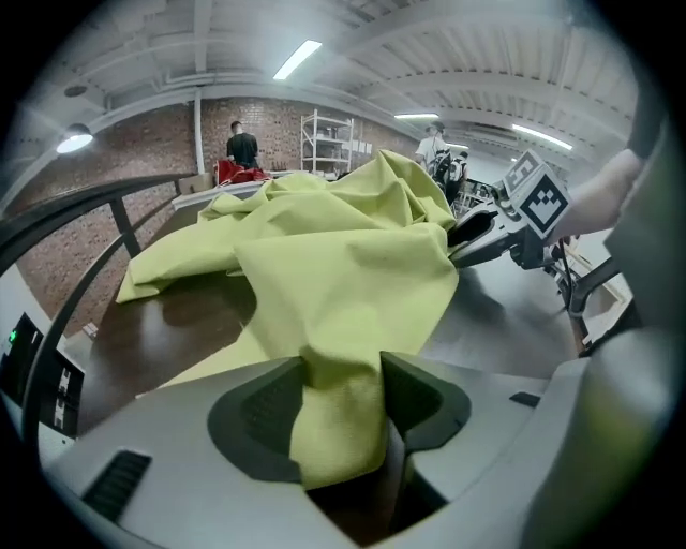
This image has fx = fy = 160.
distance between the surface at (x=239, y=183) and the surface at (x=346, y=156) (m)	3.57
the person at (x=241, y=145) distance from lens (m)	1.77
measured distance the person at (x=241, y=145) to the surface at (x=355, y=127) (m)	3.26
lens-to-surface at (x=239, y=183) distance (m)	1.09
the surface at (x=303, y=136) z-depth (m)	2.93
